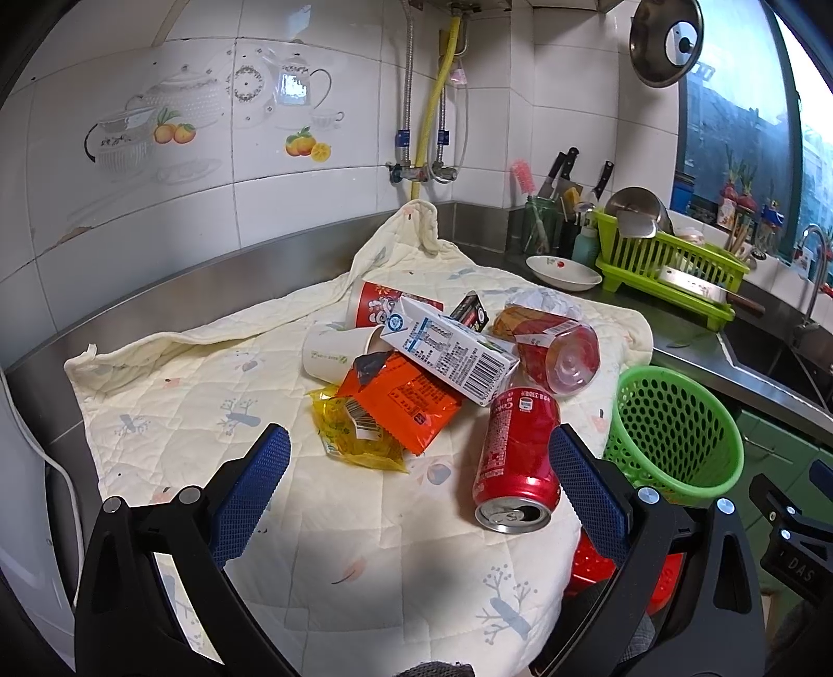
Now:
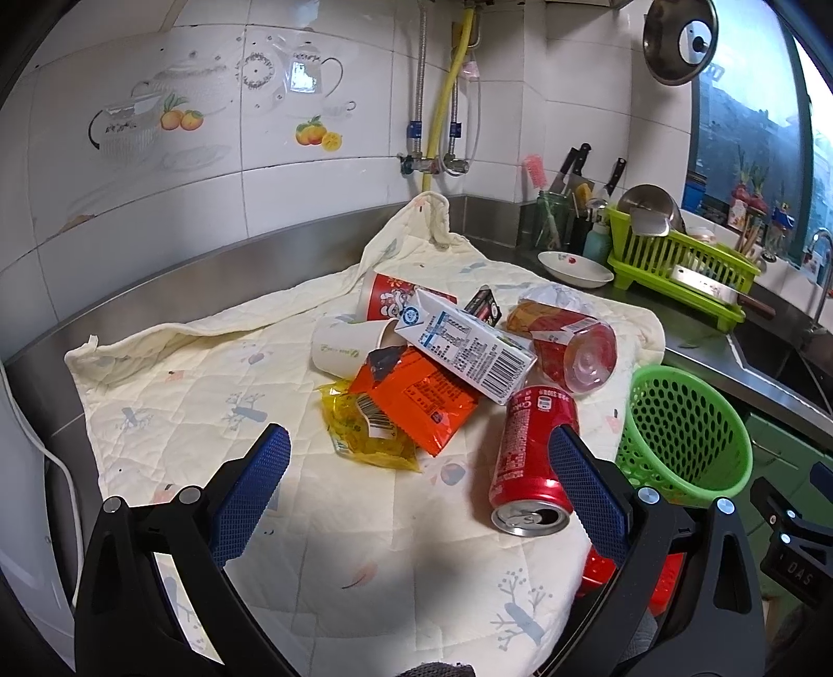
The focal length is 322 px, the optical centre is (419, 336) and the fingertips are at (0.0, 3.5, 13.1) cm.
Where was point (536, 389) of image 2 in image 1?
[518, 391]
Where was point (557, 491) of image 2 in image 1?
[540, 489]
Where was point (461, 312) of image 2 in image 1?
[444, 317]
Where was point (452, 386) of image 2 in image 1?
[436, 389]
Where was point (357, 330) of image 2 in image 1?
[346, 337]
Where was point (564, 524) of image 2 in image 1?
[546, 520]
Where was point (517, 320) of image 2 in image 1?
[502, 324]
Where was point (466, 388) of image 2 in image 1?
[449, 391]
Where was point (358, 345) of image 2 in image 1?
[346, 351]
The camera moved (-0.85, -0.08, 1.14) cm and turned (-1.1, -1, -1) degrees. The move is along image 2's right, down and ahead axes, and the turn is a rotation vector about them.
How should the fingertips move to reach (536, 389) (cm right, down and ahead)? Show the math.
Same point in image 1: (518, 391)
Lens distortion: too large to triangulate
Depth by eye ≈ 24.8 cm
Right of the camera ≈ 9.6 cm
Down from the camera ≈ 4.3 cm
From the fingertips = (right, down, depth) - fingertips = (9.6, 4.3, 24.8) - (0.0, 3.5, 13.1) = (9.6, 0.8, 11.7) cm
If I closed now, would that point be between the fingertips? no
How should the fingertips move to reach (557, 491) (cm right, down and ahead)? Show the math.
Same point in image 1: (540, 489)
Lens distortion: too large to triangulate
Depth by eye ≈ 17.4 cm
Right of the camera ≈ 8.8 cm
Down from the camera ≈ 9.9 cm
From the fingertips = (right, down, depth) - fingertips = (8.8, 9.9, 17.4) - (0.0, 3.5, 13.1) = (8.8, 6.4, 4.3) cm
If I closed now, would that point be between the fingertips? no
